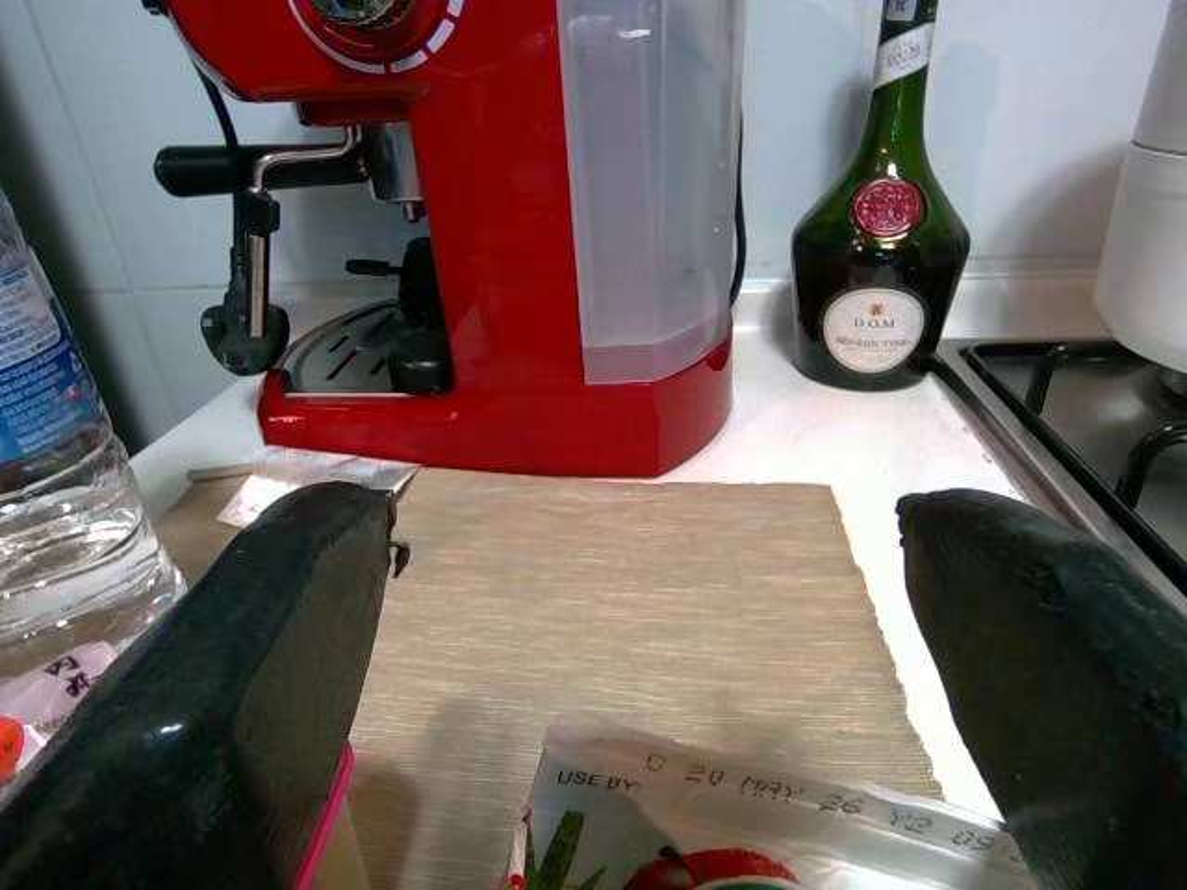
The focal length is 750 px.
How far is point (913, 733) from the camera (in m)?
0.224
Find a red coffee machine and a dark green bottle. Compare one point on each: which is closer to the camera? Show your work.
Red coffee machine: pixel (549, 338), depth ≈ 34.8 cm
Dark green bottle: pixel (880, 251), depth ≈ 40.9 cm
Compare the depths: 34.8 < 40.9
Closer to the camera: red coffee machine
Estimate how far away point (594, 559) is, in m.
0.310
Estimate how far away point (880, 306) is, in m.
0.417
